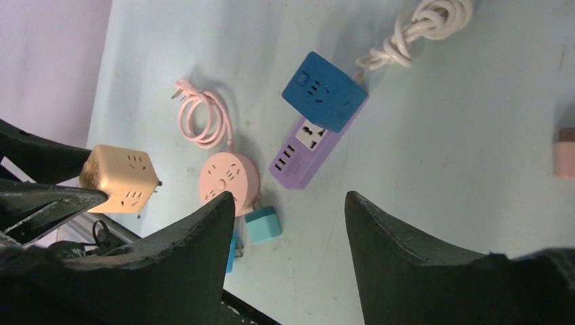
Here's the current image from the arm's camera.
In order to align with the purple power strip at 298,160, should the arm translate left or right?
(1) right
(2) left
1
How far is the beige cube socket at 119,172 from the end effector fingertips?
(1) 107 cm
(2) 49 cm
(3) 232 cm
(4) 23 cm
4
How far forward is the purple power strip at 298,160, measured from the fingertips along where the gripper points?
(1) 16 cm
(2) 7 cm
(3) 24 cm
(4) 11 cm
1
